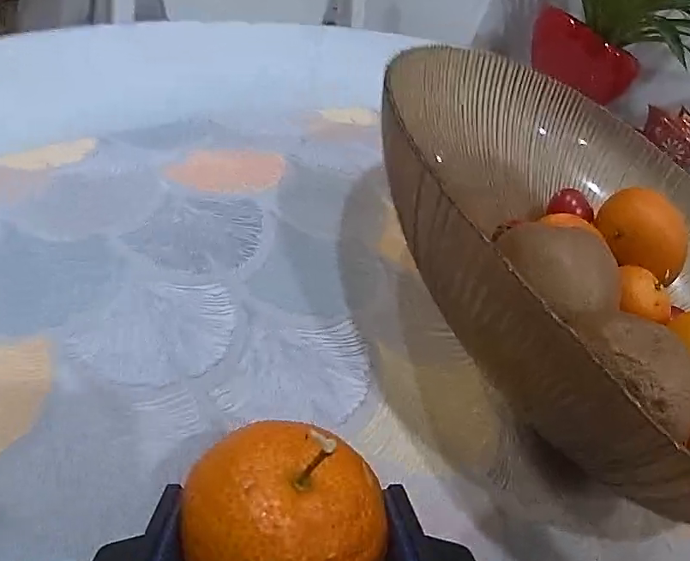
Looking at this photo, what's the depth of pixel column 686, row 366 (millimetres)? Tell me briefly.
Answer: The camera is separated from pixel column 686, row 366 by 141 millimetres.
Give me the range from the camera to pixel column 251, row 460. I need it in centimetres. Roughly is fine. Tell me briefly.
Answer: Looking through the camera, pixel column 251, row 460 is about 9 centimetres away.
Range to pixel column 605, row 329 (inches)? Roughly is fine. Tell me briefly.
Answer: Pixel column 605, row 329 has a depth from the camera of 6 inches.
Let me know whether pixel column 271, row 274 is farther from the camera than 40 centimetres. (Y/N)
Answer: N.
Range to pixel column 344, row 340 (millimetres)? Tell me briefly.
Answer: The range from the camera to pixel column 344, row 340 is 178 millimetres.
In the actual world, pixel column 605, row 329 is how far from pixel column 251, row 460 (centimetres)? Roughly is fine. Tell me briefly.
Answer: The straight-line distance between pixel column 605, row 329 and pixel column 251, row 460 is 12 centimetres.
